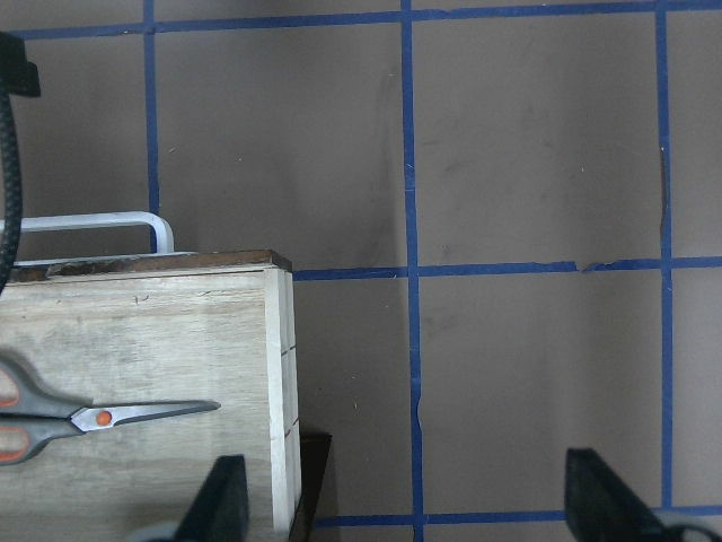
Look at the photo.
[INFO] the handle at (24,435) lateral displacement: Left by 25.5 centimetres
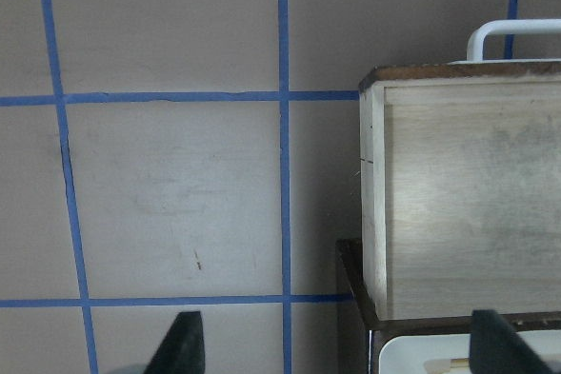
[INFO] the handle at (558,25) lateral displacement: Right by 19.7 centimetres
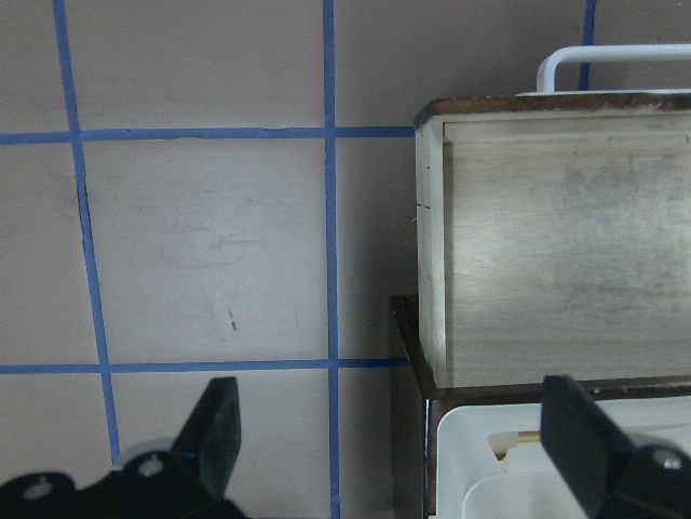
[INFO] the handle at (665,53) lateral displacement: Right by 20.2 centimetres
